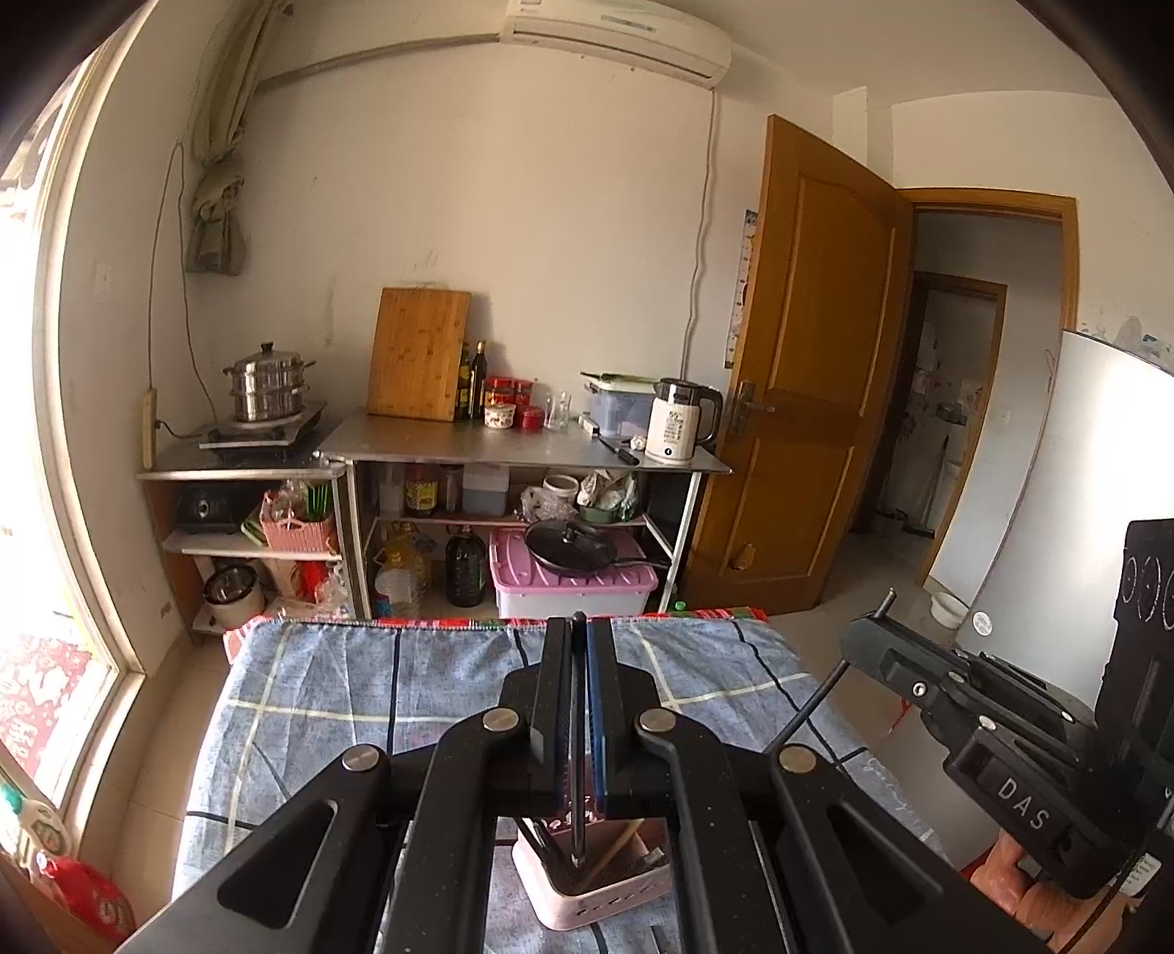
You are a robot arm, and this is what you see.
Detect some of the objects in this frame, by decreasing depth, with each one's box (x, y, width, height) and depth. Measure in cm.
1. dark glass bottle: [445, 526, 43, 82], 161.0 cm
2. clear plastic container: [439, 465, 24, 48], 154.1 cm
3. clear plastic container: [462, 464, 47, 53], 152.8 cm
4. clear plastic container: [379, 463, 25, 56], 143.6 cm
5. dark glass bottle: [470, 341, 17, 82], 143.5 cm
6. clear plastic container: [586, 379, 69, 59], 143.1 cm
7. black frying pan: [524, 520, 144, 57], 141.9 cm
8. brown wooden door: [685, 116, 228, 497], 140.4 cm
9. pink storage box: [489, 528, 168, 91], 135.3 cm
10. wooden cutting board: [367, 288, 104, 133], 133.5 cm
11. white electric kettle: [646, 378, 77, 86], 126.8 cm
12. pink plastic basket: [260, 493, 78, 60], 109.9 cm

